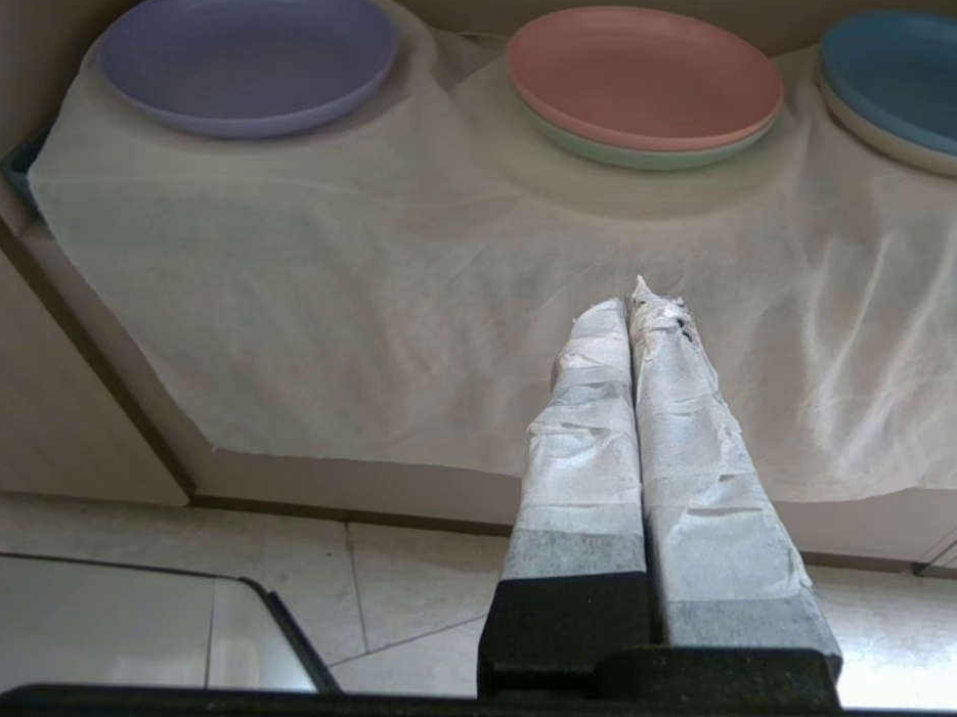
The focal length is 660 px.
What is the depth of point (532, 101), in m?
0.425
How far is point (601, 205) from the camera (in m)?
0.402
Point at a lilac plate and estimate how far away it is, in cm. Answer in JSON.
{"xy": [248, 53], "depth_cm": 49.6}
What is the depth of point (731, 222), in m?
0.402
